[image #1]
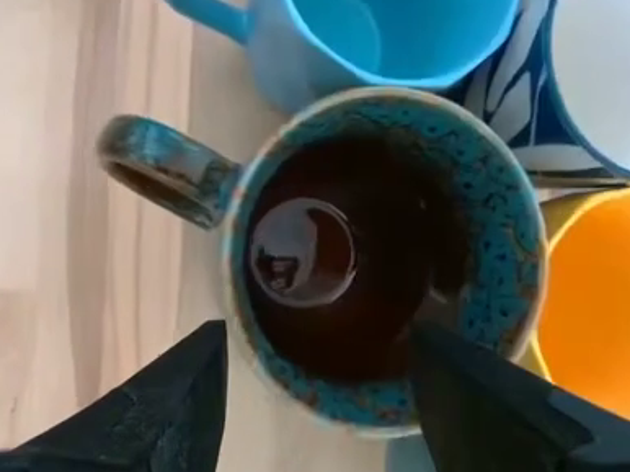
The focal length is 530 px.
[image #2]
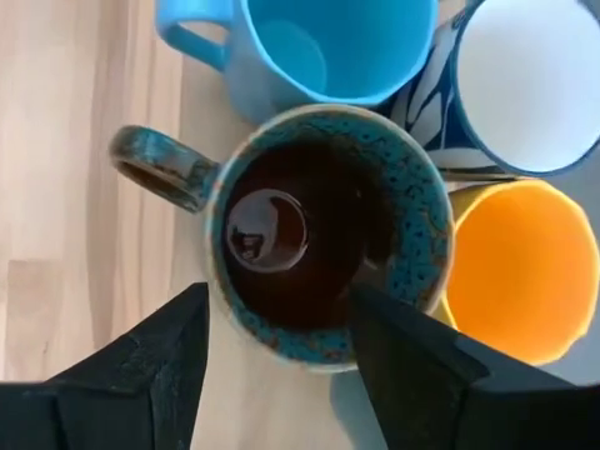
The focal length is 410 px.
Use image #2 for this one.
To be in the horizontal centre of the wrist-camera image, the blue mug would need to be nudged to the left.
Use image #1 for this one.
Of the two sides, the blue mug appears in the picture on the right.
